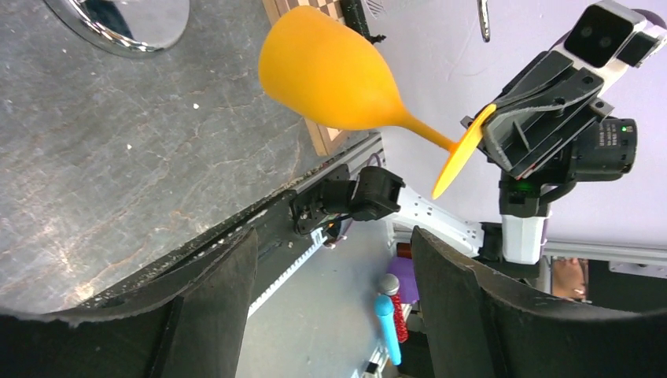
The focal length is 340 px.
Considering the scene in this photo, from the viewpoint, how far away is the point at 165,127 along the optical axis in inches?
15.03

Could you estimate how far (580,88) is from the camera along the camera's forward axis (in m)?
0.272

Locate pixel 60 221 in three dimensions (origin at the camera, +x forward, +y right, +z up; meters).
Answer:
(0.298, -0.246, -0.027)

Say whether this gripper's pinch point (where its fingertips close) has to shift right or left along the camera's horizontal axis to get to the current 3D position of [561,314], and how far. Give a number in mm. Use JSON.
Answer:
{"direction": "right", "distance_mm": 39}

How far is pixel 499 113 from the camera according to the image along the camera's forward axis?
0.241 m

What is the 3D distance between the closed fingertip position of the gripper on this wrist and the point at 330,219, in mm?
523

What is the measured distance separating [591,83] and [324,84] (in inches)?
8.54

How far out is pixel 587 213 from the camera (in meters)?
0.755

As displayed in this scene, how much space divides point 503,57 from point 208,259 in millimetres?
759

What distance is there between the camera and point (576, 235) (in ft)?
2.581

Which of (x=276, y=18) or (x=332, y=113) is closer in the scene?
(x=332, y=113)

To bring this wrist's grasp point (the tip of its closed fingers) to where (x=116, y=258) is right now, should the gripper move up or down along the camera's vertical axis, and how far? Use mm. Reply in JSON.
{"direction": "down", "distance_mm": 50}

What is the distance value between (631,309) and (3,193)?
3.955ft

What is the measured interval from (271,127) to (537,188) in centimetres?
37.8

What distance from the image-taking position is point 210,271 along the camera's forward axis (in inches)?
3.68

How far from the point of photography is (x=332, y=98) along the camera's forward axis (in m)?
0.251

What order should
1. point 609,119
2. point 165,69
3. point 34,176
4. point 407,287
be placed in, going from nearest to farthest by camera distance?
point 34,176
point 609,119
point 165,69
point 407,287

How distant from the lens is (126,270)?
346 millimetres

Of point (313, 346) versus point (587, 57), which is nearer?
point (587, 57)

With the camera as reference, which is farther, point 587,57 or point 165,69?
point 165,69

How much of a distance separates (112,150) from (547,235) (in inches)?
34.88

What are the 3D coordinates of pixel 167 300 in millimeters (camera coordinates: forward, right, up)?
(72, -37, -23)

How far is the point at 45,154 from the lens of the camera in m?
0.289

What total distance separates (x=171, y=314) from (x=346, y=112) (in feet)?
0.677

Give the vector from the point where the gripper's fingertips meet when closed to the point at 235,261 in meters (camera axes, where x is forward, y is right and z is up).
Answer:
(-0.036, -0.032, -0.005)

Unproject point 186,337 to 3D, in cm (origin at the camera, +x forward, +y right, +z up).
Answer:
(7.7, -3.5, -3.4)

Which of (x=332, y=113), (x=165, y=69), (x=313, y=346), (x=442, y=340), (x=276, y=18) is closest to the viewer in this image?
(x=442, y=340)
